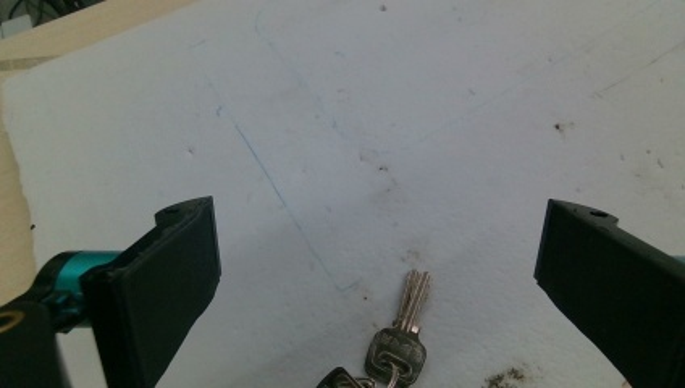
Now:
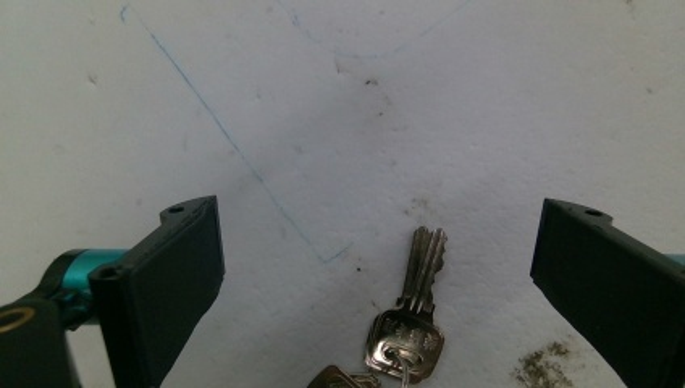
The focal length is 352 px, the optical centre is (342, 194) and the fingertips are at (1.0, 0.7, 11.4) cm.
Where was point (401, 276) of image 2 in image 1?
[396, 306]
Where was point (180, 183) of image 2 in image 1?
[240, 225]
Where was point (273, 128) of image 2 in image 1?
[312, 193]
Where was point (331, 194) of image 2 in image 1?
[349, 242]
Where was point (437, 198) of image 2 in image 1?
[426, 251]
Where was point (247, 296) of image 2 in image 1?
[280, 311]
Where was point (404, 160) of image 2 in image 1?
[404, 223]
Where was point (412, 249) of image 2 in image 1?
[405, 286]
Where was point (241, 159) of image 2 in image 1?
[287, 212]
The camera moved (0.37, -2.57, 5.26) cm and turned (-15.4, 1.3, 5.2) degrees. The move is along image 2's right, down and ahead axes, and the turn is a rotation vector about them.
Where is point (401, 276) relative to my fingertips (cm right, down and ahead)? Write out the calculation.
Match in image 1: (396, 306)
Lens distortion: small
Without the rotation = (396, 306) rotated by (15.4, -1.3, -5.2) degrees = (391, 203)
Shift in y = 203 - 276 = -73 px
Pixels from centre = 203 - 194 = 9 px
Depth = (focal length * move down - pixels from centre * move ahead) / shift = (352 * (-2.57) - 9 * 5.26) / (-73) = (-904.64 - 47.34) / (-73) = -951.98 / (-73) = 13.0 cm
Right of the camera = (x - centre x) * depth / focal length = (401 - 342) * 13.0 / 352 = 2.2 cm
Down from the camera = (y - centre y) * depth / focal length = (276 - 194) * 13.0 / 352 = 3.0 cm
From the fingertips = (right, down, depth) - fingertips = (2.2, 3.0, 13.0) - (1.0, 0.7, 11.4) = (1.2, 2.3, 1.6) cm
Between the fingers? no
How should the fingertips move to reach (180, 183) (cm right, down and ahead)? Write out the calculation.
Match in image 1: (240, 225)
Lens distortion: small
Without the rotation = (240, 225) rotated by (15.4, -1.3, -5.2) degrees = (229, 139)
Shift in x = 229 - 180 = 49 px
Pixels from centre = 229 - 342 = -113 px
Depth = (focal length * move right - pixels from centre * move ahead) / shift = (352 * 0.37 - (-113) * 5.26) / 49 = (130.24 - (-594.38)) / 49 = 724.62 / 49 = 14.8 cm
Right of the camera = (x - centre x) * depth / focal length = (180 - 342) * 14.8 / 352 = -6.8 cm
Down from the camera = (y - centre y) * depth / focal length = (183 - 194) * 14.8 / 352 = -0.5 cm
From the fingertips = (right, down, depth) - fingertips = (-6.8, -0.5, 14.8) - (1.0, 0.7, 11.4) = (-7.8, -1.2, 3.4) cm
Between the fingers? no
